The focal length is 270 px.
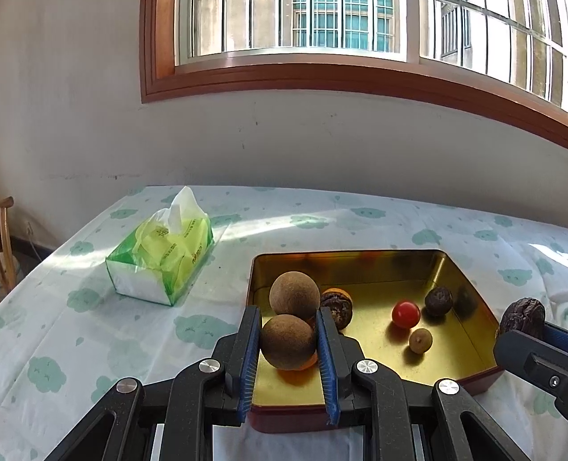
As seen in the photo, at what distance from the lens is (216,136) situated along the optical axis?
2.323 ft

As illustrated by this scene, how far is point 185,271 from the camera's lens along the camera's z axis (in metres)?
0.308

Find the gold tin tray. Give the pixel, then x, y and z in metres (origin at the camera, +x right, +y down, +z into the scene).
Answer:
(375, 254), at (0.106, 0.027, 0.305)

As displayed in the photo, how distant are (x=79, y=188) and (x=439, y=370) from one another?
130.3 centimetres

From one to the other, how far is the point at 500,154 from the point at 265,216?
2.055ft

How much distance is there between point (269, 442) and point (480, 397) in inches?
7.75

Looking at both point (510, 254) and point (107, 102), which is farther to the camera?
point (107, 102)

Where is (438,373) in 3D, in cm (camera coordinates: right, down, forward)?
(14.8, 13.6, 20.6)

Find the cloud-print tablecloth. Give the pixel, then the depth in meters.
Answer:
[63, 320], 0.249 meters

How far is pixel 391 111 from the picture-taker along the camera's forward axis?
57.3cm

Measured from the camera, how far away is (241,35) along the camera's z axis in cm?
74.5

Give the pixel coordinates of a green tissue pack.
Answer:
[161, 253]

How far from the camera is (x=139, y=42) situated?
1.934 feet

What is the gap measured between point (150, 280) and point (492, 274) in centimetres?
47.5

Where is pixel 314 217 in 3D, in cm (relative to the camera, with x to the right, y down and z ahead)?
(5.4, -2.2, 47.9)

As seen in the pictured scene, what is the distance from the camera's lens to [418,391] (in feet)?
0.219

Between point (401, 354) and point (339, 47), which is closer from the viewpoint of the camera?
point (401, 354)

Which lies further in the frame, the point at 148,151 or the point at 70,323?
the point at 148,151

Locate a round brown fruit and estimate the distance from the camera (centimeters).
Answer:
(288, 342), 10.1 centimeters

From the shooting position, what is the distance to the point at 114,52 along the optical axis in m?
0.626

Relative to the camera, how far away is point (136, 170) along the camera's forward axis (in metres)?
0.821
